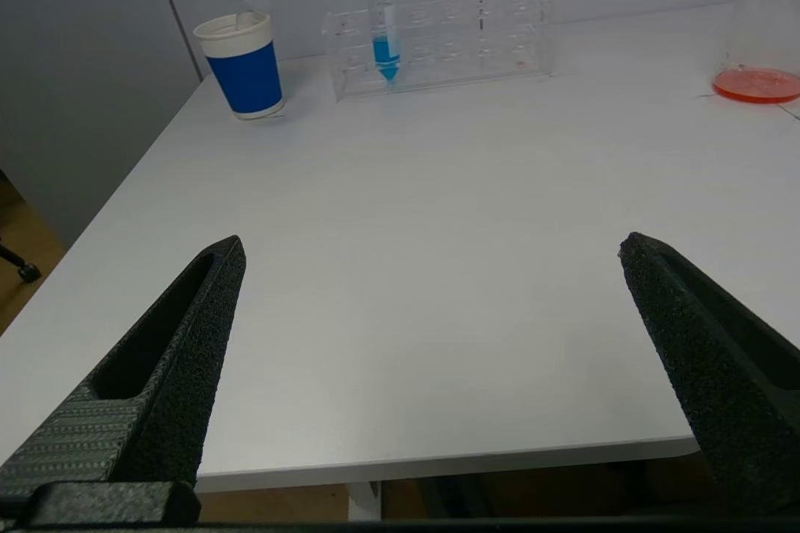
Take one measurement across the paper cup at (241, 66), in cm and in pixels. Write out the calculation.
Real size ~ 6.6 cm
Opposite edges: (211, 71), (276, 61)
Size in pixels = sqrt((276 - 211)**2 + (71 - 61)**2) = 66 px
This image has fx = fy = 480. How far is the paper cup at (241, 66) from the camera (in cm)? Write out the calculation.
Depth = focal length * real size / size in pixels = 480 * 6.6 / 66 = 48.0 cm
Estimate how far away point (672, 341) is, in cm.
9.9
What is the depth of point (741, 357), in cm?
7.9
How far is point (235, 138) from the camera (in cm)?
48.9
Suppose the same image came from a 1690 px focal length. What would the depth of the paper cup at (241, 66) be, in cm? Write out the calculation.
Depth = focal length * real size / size in pixels = 1690 * 6.6 / 66 = 169.0 cm
